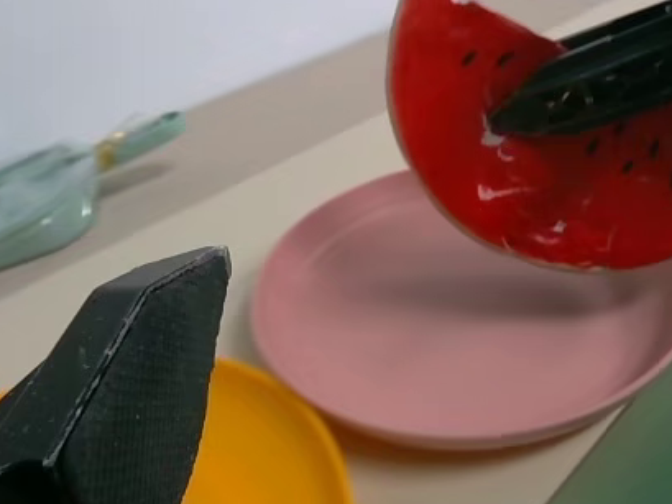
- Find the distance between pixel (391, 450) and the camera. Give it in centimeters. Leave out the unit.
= 24.2
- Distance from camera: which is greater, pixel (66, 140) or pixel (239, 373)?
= pixel (66, 140)
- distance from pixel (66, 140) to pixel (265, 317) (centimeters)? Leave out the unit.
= 35.5
